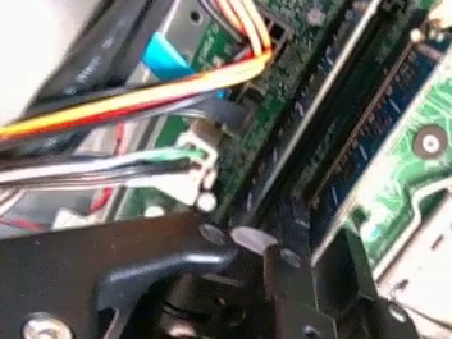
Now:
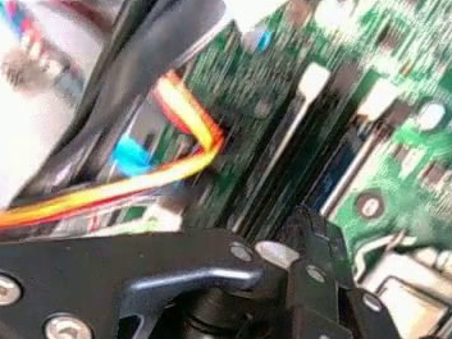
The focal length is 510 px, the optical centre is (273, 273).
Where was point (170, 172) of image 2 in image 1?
[213, 79]
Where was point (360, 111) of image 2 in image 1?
[433, 16]
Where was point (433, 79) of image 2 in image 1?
out of view
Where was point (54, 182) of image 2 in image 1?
[78, 81]
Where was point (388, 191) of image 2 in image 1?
out of view
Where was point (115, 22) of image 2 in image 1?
out of view
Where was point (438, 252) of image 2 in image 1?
out of view
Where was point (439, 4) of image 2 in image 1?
out of view
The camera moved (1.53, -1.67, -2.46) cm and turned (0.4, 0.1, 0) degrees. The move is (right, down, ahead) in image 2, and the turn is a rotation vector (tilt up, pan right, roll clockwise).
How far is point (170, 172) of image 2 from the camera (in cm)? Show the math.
Same point in image 1: (213, 79)
Lens distortion: small
Corrected for the turn = (213, 79) rotated by (-0.4, -0.1, 0) degrees = (212, 83)
Shift in y = 83 - 172 = -89 px
Pixels from centre = 83 - 273 = -190 px
Depth = (focal length · move down - pixels from centre · move ahead) / shift = (510 · (-1.67) - (-190) · (-2.46)) / (-89) = (-851.7 - 467.4) / (-89) = -1319.1 / (-89) = 14.8 cm
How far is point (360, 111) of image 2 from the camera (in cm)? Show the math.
Same point in image 1: (433, 16)
Lens distortion: small
Corrected for the turn = (433, 16) rotated by (-0.4, -0.1, 0) degrees = (431, 21)
Shift in y = 21 - 111 = -90 px
Pixels from centre = 21 - 273 = -252 px
Depth = (focal length · move down - pixels from centre · move ahead) / shift = (510 · (-1.67) - (-252) · (-2.46)) / (-90) = (-851.7 - 619.92) / (-90) = -1471.62 / (-90) = 16.4 cm
